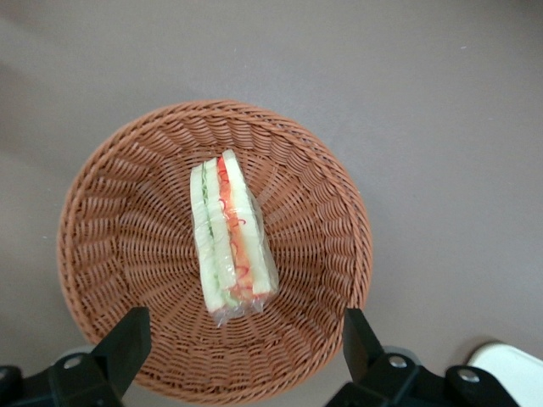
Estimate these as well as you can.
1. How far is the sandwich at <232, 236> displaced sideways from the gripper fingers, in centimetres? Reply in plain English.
I need to move sideways to line up with the sandwich at <232, 236>, and the move is 1.9 cm left.
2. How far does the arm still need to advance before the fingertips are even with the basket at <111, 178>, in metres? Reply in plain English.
The forward distance from the fingertips along the gripper's pointing direction to the basket at <111, 178> is 0.160 m.
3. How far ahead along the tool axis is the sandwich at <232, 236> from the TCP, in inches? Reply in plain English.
The remaining forward travel before the fingers are even with the sandwich at <232, 236> is 3.6 in.
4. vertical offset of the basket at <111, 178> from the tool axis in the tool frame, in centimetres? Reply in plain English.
The up/down move of the end effector in its own frame that lines it up with the basket at <111, 178> is 5.5 cm up.
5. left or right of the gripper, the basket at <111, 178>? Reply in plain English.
Measured against the claw, the basket at <111, 178> lies left.
